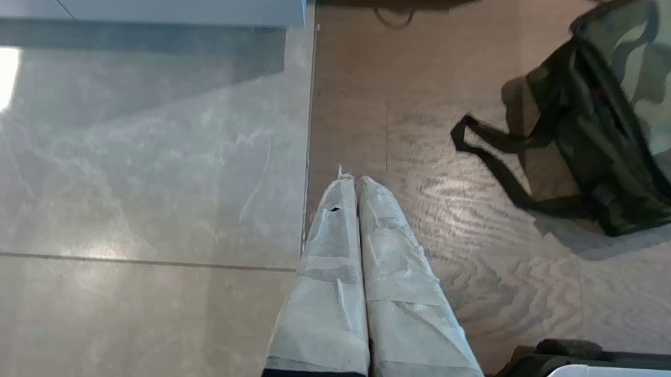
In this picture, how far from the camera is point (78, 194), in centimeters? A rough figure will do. 64
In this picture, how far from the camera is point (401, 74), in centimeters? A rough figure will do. 71
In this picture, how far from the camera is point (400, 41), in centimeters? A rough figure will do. 73
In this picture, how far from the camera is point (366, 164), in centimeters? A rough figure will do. 67
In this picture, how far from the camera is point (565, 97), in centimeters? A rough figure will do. 60
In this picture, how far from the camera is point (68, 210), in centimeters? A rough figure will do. 64
